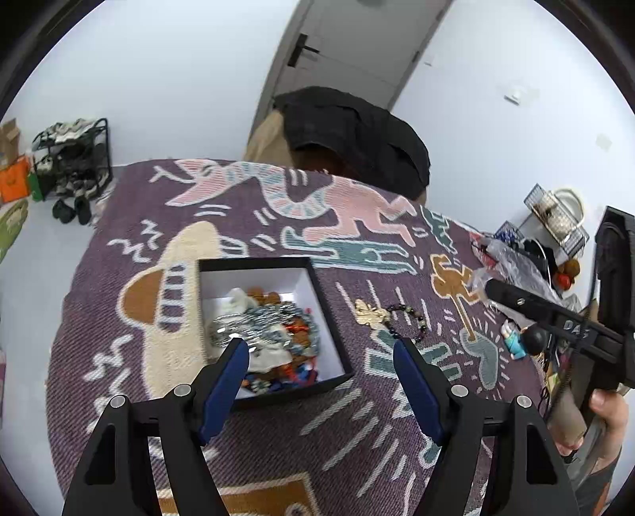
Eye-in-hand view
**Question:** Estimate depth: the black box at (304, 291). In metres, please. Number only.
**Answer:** 0.233

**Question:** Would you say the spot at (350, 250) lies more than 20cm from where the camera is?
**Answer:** yes

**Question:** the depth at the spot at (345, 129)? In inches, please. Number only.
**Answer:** 20.4

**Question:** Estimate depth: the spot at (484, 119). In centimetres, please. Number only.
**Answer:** 79.5

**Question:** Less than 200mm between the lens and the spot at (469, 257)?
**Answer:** no

